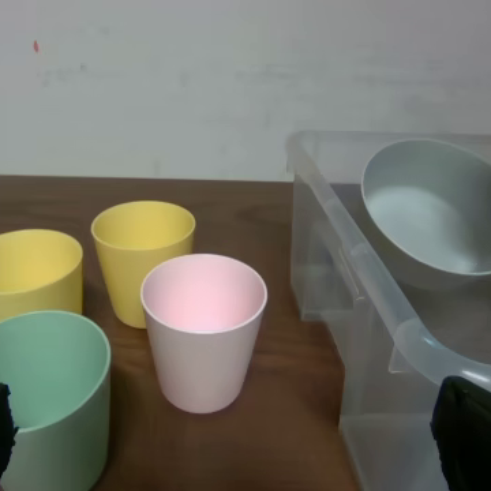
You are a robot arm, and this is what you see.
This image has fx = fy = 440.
**Question:** What's the minimum gripper opening that fits around the pink cup at pixel column 203, row 288? Round it. Say it as you would aloud.
**Answer:** seven centimetres

